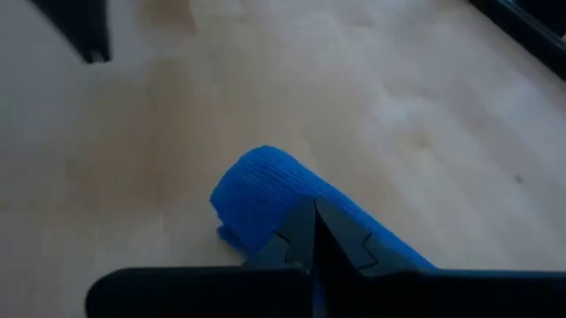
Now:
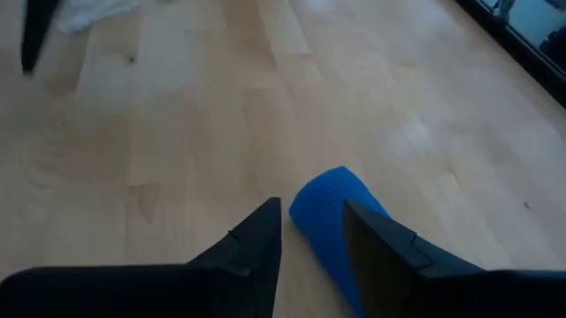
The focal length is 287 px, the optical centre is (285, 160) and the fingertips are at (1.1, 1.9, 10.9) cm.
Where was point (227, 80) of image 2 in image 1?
[127, 50]
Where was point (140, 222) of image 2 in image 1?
out of view
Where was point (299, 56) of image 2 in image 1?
[227, 17]
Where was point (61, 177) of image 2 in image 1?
out of view
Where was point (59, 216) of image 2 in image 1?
out of view
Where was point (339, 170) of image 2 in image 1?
[263, 152]
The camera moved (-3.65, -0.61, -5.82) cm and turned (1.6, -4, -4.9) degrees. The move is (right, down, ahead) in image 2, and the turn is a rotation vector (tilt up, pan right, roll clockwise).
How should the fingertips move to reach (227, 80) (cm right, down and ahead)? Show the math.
Match in image 1: (127, 50)
Lens distortion: small
With the camera's turn undone = (127, 50) rotated by (-1.6, 4, 4.9) degrees = (163, 51)
Parallax in x = 163 - 227 = -64 px
Pixels from centre = 163 - 285 = -122 px
Depth = (focal length * move right - pixels from centre * move ahead) / parallax = (287 * (-3.65) - (-122) * (-5.82)) / (-64) = (-1047.55 - 710.04) / (-64) = -1757.59 / (-64) = 27.5 cm
Right of the camera = (x - centre x) * depth / focal length = (227 - 285) * 27.5 / 287 = -5.6 cm
Down from the camera = (y - centre y) * depth / focal length = (80 - 160) * 27.5 / 287 = -7.7 cm
From the fingertips = (right, down, depth) - fingertips = (-5.6, -7.7, 27.5) - (1.1, 1.9, 10.9) = (-6.7, -9.6, 16.6) cm
Between the fingers? no
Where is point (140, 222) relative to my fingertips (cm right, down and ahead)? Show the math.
Match in image 1: out of view, so can't triangulate
Depth by eye: about 17.8 cm
Right of the camera = (x - centre x) * depth / focal length = (140 - 285) * 17.8 / 287 = -9.0 cm
Down from the camera = (y - centre y) * depth / focal length = (222 - 160) * 17.8 / 287 = 3.8 cm
From the fingertips = (right, down, depth) - fingertips = (-9.0, 3.8, 17.8) - (1.1, 1.9, 10.9) = (-10.1, 1.9, 6.9) cm
Between the fingers? no
